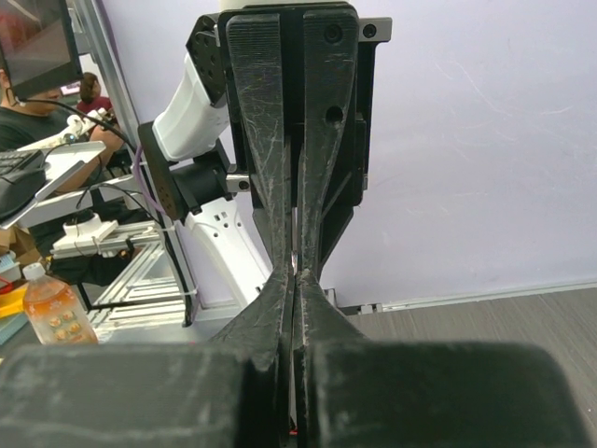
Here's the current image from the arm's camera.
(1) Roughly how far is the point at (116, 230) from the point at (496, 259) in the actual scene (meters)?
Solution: 1.137 m.
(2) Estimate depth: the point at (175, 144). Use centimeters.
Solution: 45.9 cm.
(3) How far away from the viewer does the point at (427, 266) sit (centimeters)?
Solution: 79.7 cm.
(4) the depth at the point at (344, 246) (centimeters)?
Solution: 79.5 cm.
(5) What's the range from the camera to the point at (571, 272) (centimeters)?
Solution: 77.8 cm.
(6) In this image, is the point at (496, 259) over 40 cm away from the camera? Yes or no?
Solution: Yes.
